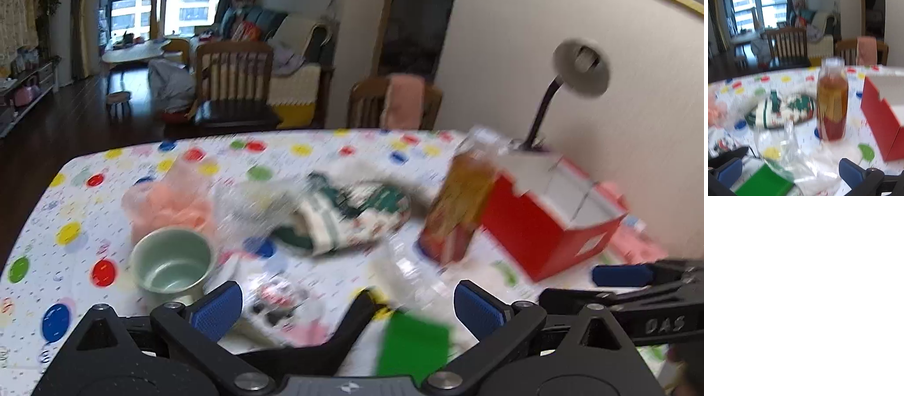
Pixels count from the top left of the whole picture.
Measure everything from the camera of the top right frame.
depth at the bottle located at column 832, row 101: 302 millimetres
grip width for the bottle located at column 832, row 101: 62 millimetres
